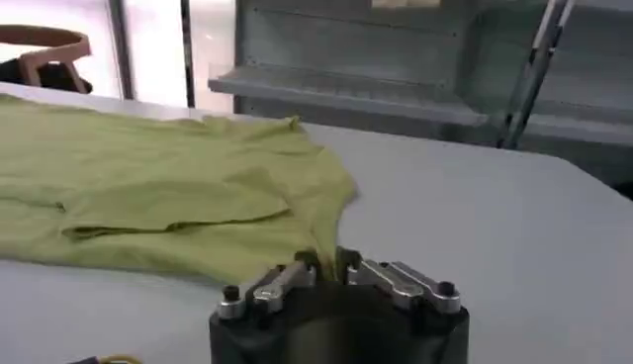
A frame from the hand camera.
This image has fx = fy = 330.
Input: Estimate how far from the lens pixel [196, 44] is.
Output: 159.2cm
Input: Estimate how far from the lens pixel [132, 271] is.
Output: 21.4cm
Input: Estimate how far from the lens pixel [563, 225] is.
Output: 33.3cm
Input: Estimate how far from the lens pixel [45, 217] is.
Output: 25.4cm
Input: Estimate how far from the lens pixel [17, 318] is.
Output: 17.5cm
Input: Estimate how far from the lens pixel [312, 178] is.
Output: 35.6cm
